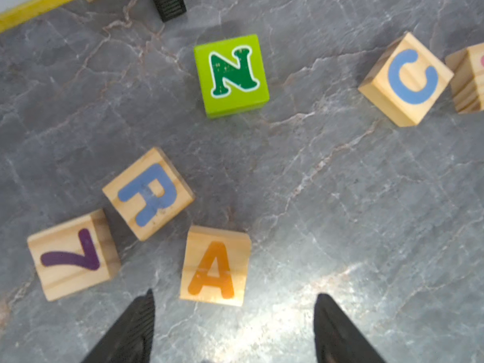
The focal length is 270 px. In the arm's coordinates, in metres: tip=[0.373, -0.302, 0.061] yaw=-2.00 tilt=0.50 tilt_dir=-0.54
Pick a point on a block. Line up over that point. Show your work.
Block: at (404, 84)
Spot straight below the gripper: (221, 279)
Gap right in the picture ≈ 0.086 m
Gap up in the picture ≈ 0.084 m
Picture right, in the arm's axes = (cos(yaw), sin(yaw)) = (cos(-2.00), sin(-2.00)) = (-0.416, -0.909)
Picture up, in the arm's axes = (-sin(yaw), cos(yaw)) = (0.909, -0.416)
Move = gap right * picture right + gap up * picture up = 0.086 * (-0.416, -0.909) + 0.084 * (0.909, -0.416) = (0.041, -0.113) m
Target = tip + move = (0.373, -0.302) + (0.041, -0.113) = (0.414, -0.415) m
Length of the move = sqrt(0.041^2 + (-0.113)^2) = 0.120 m
Lined up before moving (within 0.02 m)? 0.120 >= 0.02, so no
